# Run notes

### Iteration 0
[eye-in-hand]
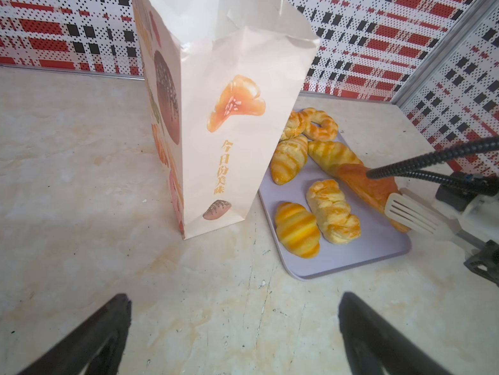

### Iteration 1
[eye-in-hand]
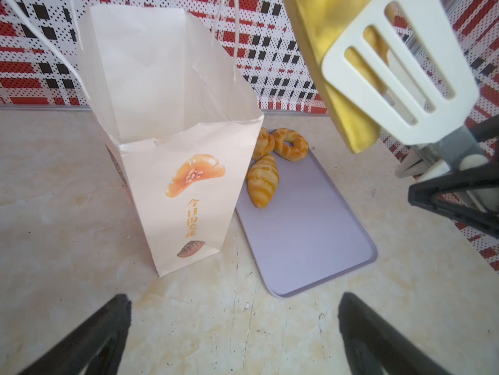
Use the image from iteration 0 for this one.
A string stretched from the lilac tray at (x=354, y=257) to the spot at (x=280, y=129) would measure 29 centimetres.
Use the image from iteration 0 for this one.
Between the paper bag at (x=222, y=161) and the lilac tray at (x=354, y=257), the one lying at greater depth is the lilac tray.
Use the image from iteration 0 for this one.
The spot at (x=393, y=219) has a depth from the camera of 38 centimetres.
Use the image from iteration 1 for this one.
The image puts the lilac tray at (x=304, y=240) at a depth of 44 centimetres.
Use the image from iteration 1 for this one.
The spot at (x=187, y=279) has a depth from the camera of 34 centimetres.
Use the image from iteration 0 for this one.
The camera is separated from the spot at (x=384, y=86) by 75 centimetres.
